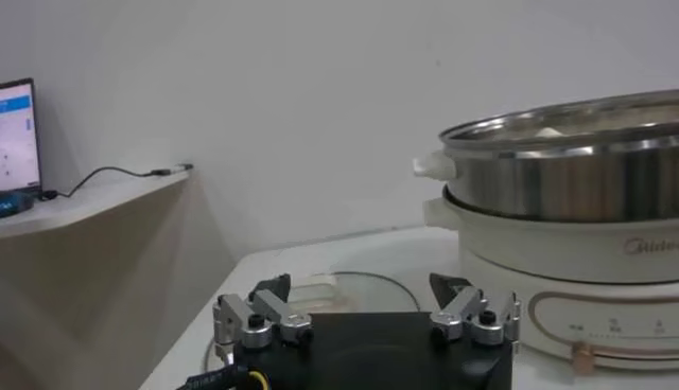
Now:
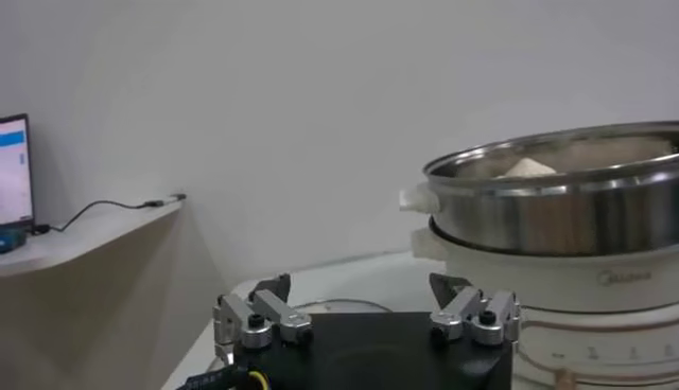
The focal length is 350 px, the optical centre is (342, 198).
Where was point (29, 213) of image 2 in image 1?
[36, 179]
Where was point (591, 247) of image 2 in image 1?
[618, 212]
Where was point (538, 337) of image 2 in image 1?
[555, 308]
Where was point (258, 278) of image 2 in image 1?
[264, 250]
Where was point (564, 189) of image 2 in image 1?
[591, 150]
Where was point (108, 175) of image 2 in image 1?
[115, 143]
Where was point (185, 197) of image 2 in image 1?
[192, 167]
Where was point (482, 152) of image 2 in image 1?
[501, 122]
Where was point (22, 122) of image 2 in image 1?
[28, 87]
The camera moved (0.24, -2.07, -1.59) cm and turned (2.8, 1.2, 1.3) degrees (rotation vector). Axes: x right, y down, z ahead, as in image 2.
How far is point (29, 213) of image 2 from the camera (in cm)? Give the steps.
In image 1: (36, 179)
Lens distortion: small
With the camera's turn undone = (36, 179) rotated by (-2.8, -1.2, -1.3) degrees = (23, 203)
Shift in y = 203 − 213 = -10 px
Pixels from centre = 203 − 198 = 5 px
Depth = (focal length × move down − pixels from centre × move ahead) / shift = (350 × (-2.07) − 5 × (-1.59)) / (-10) = (-724.5 − (-7.95)) / (-10) = -716.55 / (-10) = 71.7 cm
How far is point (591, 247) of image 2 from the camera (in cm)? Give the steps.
In image 1: (618, 212)
Lens distortion: small
With the camera's turn undone = (618, 212) rotated by (-2.8, -1.2, -1.3) degrees = (607, 223)
Shift in y = 223 − 247 = -24 px
Pixels from centre = 223 − 198 = 25 px
Depth = (focal length × move down − pixels from centre × move ahead) / shift = (350 × (-2.07) − 25 × (-1.59)) / (-24) = (-724.5 − (-39.75)) / (-24) = -684.75 / (-24) = 28.5 cm
